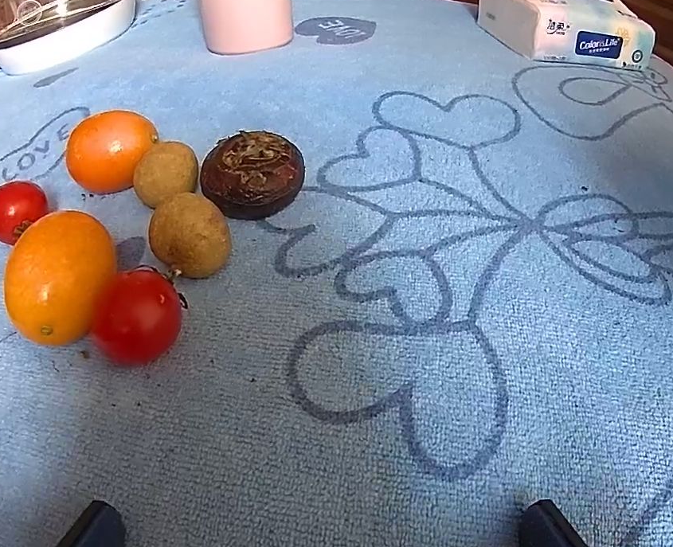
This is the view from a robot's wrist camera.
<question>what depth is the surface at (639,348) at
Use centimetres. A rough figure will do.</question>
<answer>I'd estimate 14 cm.</answer>
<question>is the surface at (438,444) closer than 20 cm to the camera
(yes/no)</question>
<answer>yes</answer>
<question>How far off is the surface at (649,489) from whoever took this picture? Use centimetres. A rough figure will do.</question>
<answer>Roughly 10 cm from the viewpoint.</answer>
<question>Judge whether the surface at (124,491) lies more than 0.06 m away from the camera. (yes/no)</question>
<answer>yes</answer>
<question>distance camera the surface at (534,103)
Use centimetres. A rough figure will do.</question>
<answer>Around 26 cm.</answer>
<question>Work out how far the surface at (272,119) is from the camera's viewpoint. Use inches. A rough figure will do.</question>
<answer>Close to 9 in.</answer>
